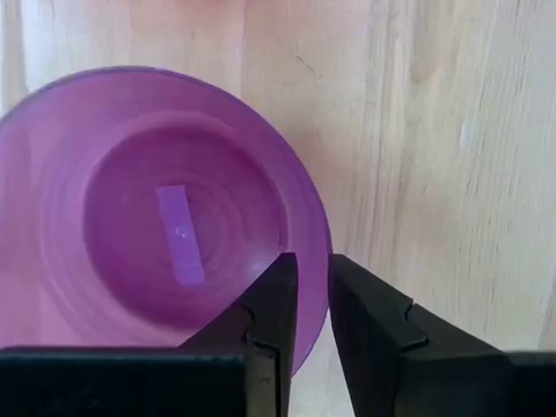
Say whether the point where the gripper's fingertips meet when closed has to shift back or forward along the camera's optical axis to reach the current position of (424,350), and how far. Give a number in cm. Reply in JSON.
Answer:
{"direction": "back", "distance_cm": 5.3}

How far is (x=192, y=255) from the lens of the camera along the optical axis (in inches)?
6.25

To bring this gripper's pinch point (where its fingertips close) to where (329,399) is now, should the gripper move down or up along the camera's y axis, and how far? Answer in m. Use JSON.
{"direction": "down", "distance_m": 0.068}

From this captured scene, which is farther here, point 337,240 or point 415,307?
point 337,240

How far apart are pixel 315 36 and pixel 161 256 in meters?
0.11

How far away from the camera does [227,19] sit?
0.15m

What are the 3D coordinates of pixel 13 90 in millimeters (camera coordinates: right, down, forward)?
(-112, -50, 158)

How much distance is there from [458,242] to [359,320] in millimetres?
99

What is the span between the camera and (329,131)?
151 mm

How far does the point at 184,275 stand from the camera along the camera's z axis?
0.16 meters

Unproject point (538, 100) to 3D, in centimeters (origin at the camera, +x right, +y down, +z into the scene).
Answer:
(10.0, -4.2, 14.3)

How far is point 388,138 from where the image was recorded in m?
0.15

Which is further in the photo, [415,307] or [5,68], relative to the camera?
[5,68]

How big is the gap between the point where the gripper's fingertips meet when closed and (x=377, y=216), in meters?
0.06

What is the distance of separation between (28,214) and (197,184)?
7.9 cm

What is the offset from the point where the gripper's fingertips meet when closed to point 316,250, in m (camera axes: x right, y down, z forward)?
(0.005, -0.003, 0.049)

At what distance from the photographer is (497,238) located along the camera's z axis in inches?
6.04

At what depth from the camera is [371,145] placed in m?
0.15

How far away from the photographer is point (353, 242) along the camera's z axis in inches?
6.25

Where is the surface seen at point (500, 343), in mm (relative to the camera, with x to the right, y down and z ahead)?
(98, 59, 162)

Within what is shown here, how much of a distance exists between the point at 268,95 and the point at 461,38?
7.7 centimetres

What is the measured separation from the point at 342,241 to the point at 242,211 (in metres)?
0.04

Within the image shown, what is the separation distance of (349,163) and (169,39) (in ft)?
0.29

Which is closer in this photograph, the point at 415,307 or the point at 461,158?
the point at 415,307

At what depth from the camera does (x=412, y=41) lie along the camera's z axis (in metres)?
0.14
